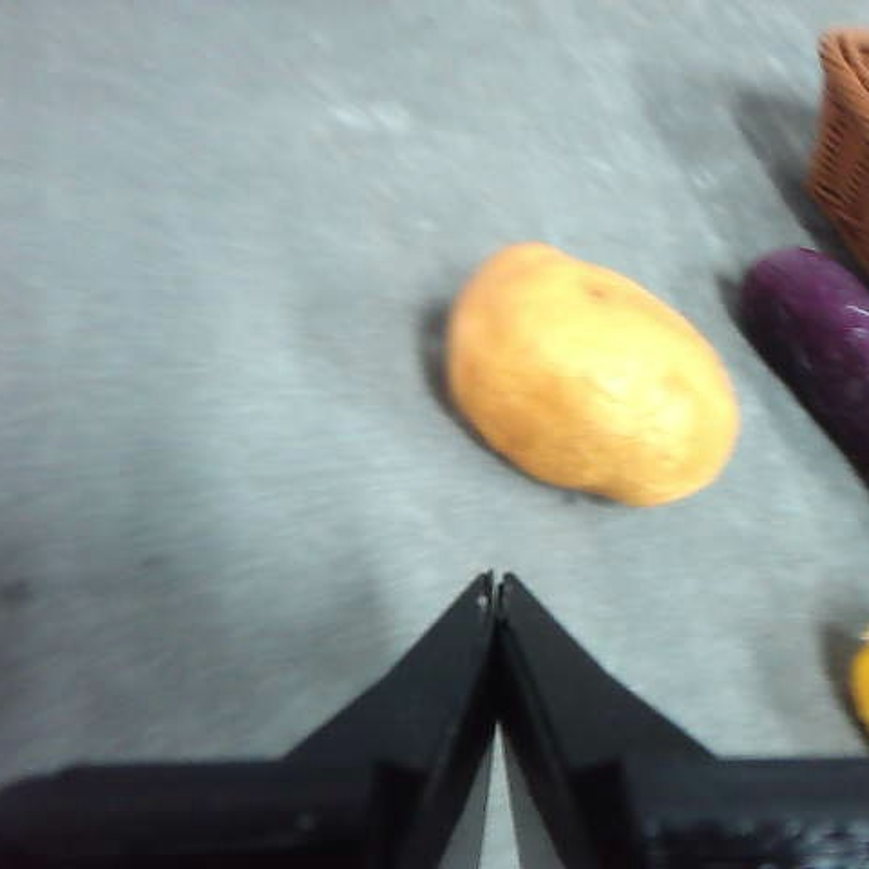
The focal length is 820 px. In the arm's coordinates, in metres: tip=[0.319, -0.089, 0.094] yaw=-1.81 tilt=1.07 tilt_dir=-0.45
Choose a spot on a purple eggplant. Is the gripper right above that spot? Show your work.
Purple eggplant: pixel (830, 339)
Where the gripper would land: (370, 755)
Gap right in the image ~ 0.152 m
Gap up in the image ~ 0.158 m
Image right, in the arm's axes = (cos(yaw), sin(yaw)) = (cos(-1.81), sin(-1.81)) = (-0.237, -0.972)
Image up, in the arm's axes = (-sin(yaw), cos(yaw)) = (0.972, -0.237)
Move = gap right * image right + gap up * image up = 0.152 * (-0.237, -0.972) + 0.158 * (0.972, -0.237) = (0.118, -0.185) m
Target = tip + move = (0.319, -0.089) + (0.118, -0.185) = (0.437, -0.274) m
Length of the move = sqrt(0.118**2 + (-0.185)**2) = 0.219 m
Lined up (within 0.02 m)? 0.219 >= 0.02, so no
